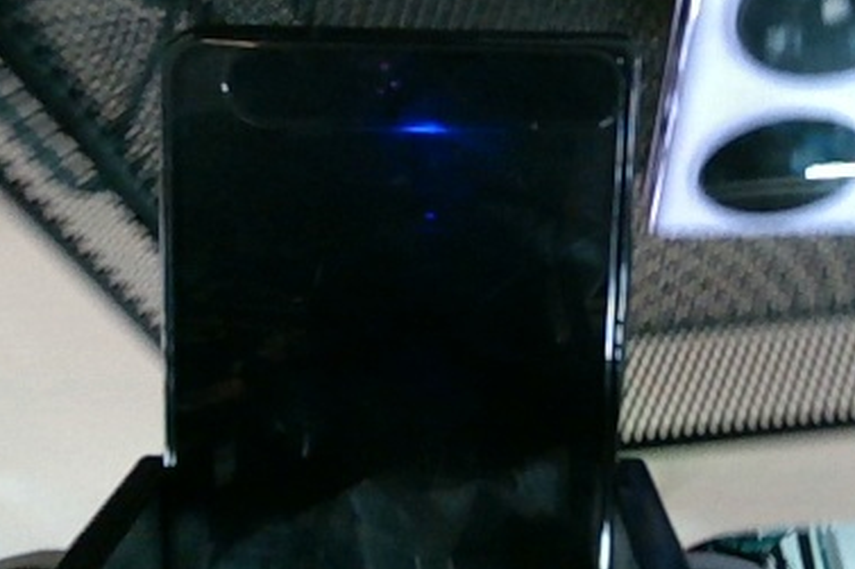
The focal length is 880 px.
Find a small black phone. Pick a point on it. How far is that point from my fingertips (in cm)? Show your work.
Where the fingertips would meet: at (399, 493), depth: about 16.4 cm
Small black phone: at (398, 205), depth: about 13.2 cm
Forward = object depth - fingertip depth = 13.2 - 16.4 = -3.2 cm
Right of the fingertips: about 0.2 cm
Down from the fingertips: about -5.5 cm
Distance = sqrt(forward^2 + right^2 + down^2) = sqrt((-3.2)^2 + 0.2^2 + (-5.5)^2) = 6.4 cm
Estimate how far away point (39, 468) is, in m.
0.63
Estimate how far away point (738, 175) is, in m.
0.17
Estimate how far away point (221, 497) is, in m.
0.14
